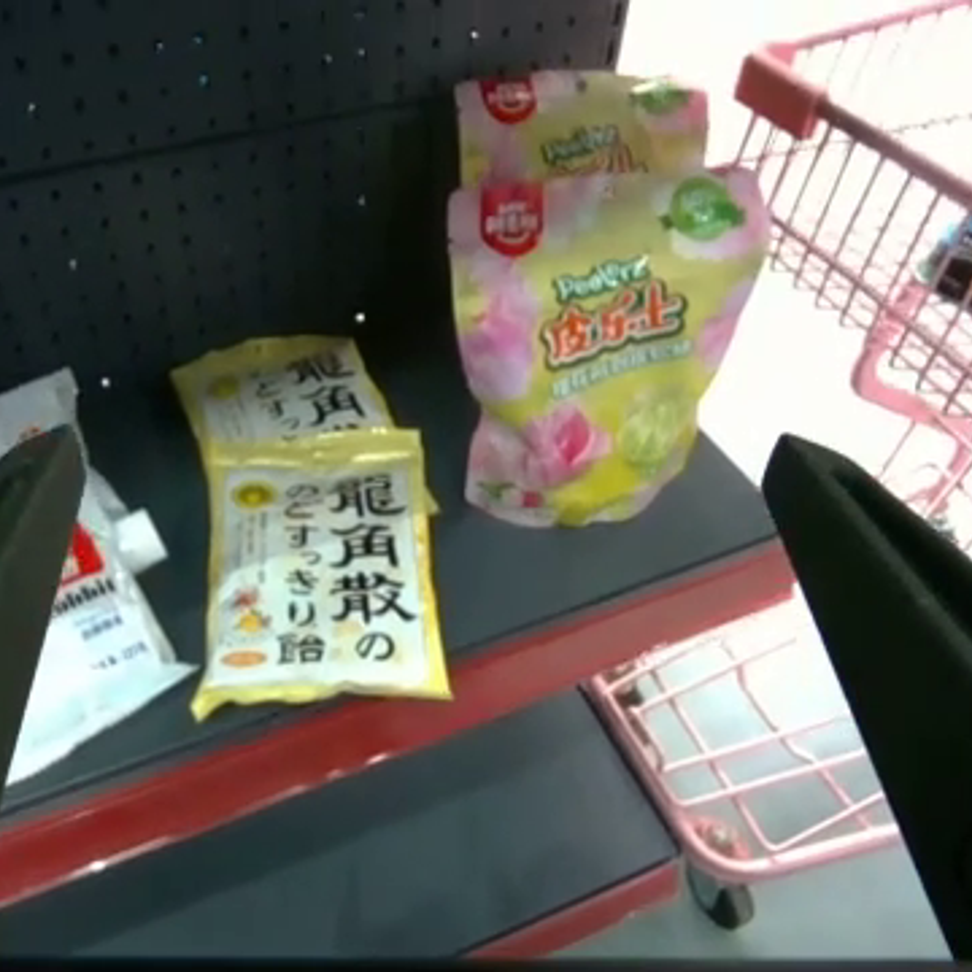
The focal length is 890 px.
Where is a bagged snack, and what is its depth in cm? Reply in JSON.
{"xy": [554, 122], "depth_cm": 55.7}
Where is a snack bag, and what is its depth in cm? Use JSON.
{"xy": [325, 630], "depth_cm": 46.6}
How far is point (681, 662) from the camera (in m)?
1.050
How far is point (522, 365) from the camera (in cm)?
47.7
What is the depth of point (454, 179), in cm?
61.9
